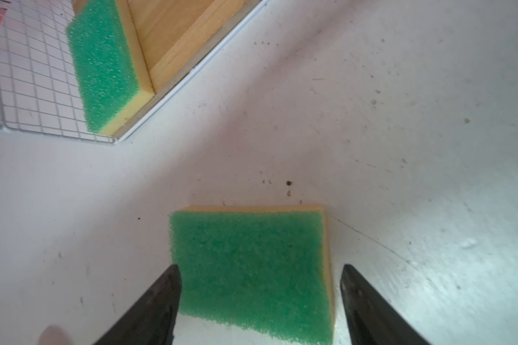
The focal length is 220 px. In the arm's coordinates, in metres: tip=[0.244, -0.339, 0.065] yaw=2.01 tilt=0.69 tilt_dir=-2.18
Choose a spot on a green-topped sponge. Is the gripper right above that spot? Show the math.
Green-topped sponge: pixel (115, 86)
Going straight down, the gripper lands at: (279, 257)
Gap right in the picture ≈ -0.136 m
Gap up in the picture ≈ 0.113 m
Picture right, in the arm's axes = (cos(yaw), sin(yaw)) = (cos(2.01), sin(2.01)) = (-0.425, 0.905)
Picture up, in the arm's axes = (-sin(yaw), cos(yaw)) = (-0.905, -0.425)
Move = gap right · picture right + gap up · picture up = -0.136 · (-0.425, 0.905) + 0.113 · (-0.905, -0.425) = (-0.044, -0.171) m
Target = tip + move = (0.244, -0.339) + (-0.044, -0.171) = (0.200, -0.510) m
Distance to move = √((-0.044)² + (-0.171)²) = 0.177 m
Lined up (within 0.02 m)? 0.177 ≥ 0.02, so no
